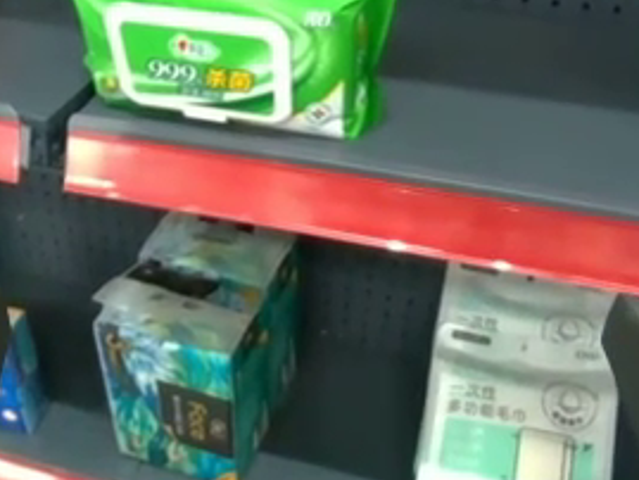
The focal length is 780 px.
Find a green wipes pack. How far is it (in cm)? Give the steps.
Location: (236, 27)
Edges: (83, 28), (382, 41)
Span in pixels = sqrt((382 - 83)^2 + (41 - 28)^2) = 299 px
True span: about 18.2 cm
Distance from the camera = focal length * true span / span in pixels = 780 * 18.2 / 299 = 47.5 cm
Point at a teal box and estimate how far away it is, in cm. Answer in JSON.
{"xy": [198, 312], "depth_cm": 66.4}
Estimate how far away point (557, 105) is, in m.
0.534
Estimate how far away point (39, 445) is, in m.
0.796
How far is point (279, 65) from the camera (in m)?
0.451
